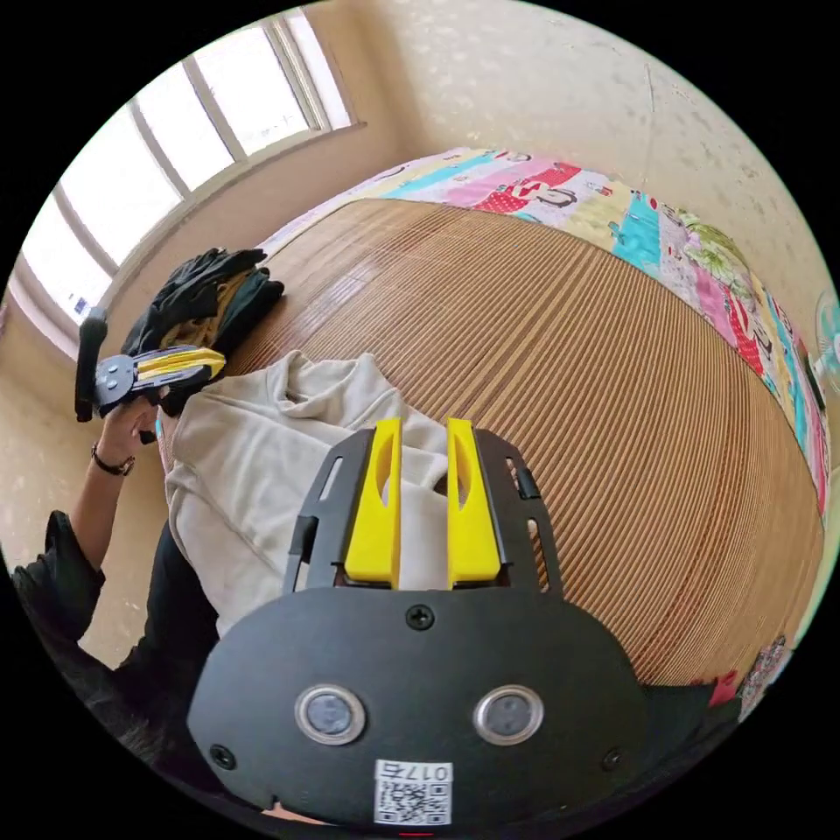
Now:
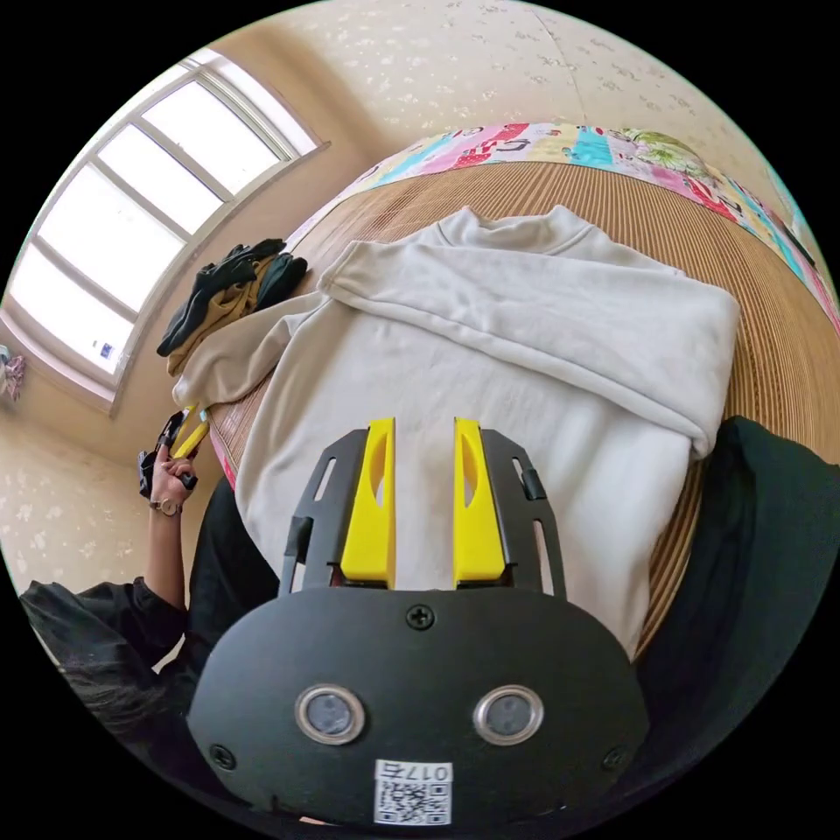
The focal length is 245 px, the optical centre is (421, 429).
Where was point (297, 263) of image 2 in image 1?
[271, 288]
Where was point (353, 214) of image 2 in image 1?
[352, 231]
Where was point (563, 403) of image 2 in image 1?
hidden
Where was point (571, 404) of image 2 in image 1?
hidden
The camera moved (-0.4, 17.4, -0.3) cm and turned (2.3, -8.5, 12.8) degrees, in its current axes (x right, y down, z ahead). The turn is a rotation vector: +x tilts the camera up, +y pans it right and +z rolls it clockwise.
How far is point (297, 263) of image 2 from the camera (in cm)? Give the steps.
Match in image 1: (271, 288)
Lens distortion: too large to triangulate
Depth ≈ 42.2 cm
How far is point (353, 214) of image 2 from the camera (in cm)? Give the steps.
Match in image 1: (352, 231)
Lens distortion: too large to triangulate
Depth ≈ 49.3 cm
